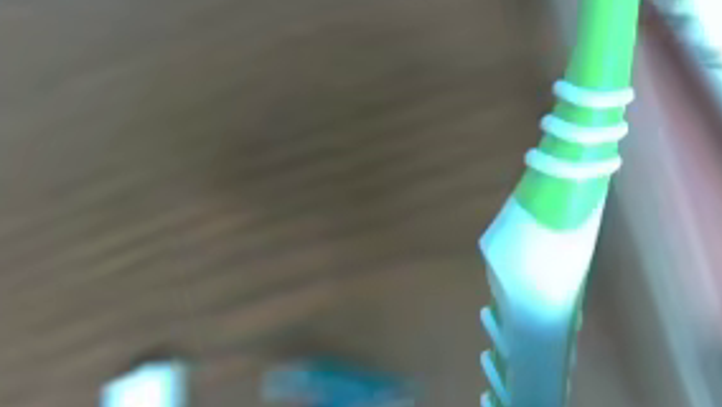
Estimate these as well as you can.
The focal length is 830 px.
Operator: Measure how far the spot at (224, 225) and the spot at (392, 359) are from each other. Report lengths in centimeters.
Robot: 8.6
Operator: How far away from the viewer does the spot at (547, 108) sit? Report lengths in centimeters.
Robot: 33.2
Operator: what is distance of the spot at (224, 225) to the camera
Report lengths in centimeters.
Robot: 34.1
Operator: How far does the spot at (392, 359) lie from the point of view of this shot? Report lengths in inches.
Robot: 12.4
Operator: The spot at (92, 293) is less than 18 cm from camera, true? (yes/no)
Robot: No.
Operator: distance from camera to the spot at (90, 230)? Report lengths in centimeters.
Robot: 35.0
